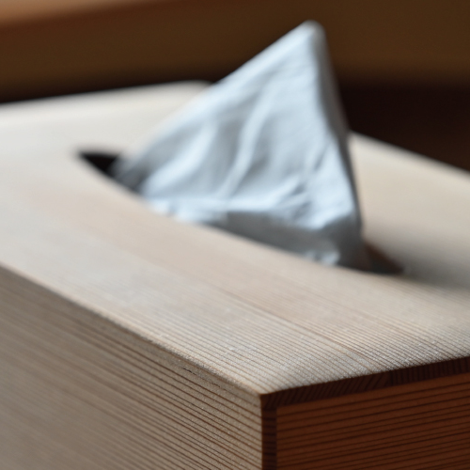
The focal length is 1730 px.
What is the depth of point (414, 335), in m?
0.461
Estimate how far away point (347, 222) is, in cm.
52.5
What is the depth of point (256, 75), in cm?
58.3
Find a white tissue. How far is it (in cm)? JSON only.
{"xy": [260, 156], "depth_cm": 57.0}
